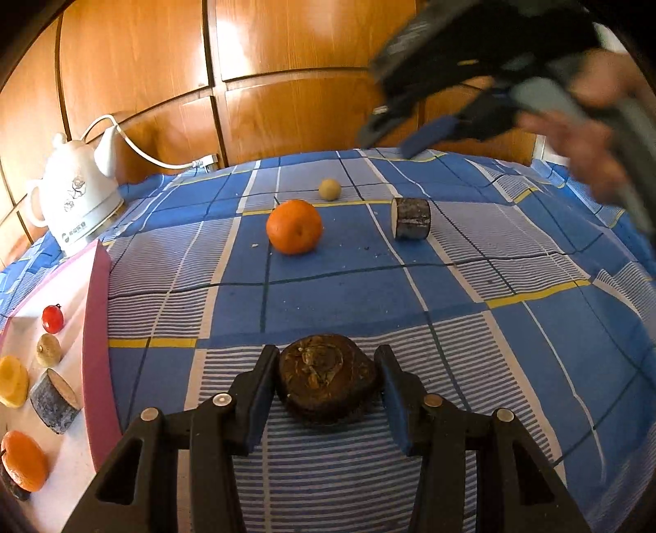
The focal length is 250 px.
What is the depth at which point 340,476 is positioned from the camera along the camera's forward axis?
78mm

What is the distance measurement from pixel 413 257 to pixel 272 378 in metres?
0.134

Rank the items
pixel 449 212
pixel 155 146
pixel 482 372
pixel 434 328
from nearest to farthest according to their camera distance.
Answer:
pixel 482 372 < pixel 434 328 < pixel 449 212 < pixel 155 146

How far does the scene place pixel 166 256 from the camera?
0.195 metres

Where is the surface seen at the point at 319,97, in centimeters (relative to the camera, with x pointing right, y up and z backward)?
(-1.2, 33.0, -35.2)

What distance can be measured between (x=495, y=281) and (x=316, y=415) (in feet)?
0.504

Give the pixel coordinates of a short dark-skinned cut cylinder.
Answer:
(411,218)

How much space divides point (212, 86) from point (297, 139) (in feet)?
0.645

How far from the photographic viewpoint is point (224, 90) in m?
0.317

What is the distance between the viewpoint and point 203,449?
0.166 ft

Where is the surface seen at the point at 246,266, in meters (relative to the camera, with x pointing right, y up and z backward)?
(-0.058, 0.014, -0.179)

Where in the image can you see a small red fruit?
[52, 319]

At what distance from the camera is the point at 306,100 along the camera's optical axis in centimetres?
35.3

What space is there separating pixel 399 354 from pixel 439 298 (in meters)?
0.050

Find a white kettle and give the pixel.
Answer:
(76, 197)

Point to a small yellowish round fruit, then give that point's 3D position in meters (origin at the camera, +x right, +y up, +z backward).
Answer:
(329, 189), at (0.003, 0.100, -0.248)

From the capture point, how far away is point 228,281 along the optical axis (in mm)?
167

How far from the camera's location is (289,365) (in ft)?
0.318

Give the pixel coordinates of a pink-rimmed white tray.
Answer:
(96, 328)

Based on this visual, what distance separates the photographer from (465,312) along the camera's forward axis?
0.137 metres

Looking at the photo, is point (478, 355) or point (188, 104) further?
point (188, 104)

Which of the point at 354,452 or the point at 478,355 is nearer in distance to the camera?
the point at 354,452

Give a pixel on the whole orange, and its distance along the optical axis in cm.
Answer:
(294, 226), 16.8 cm
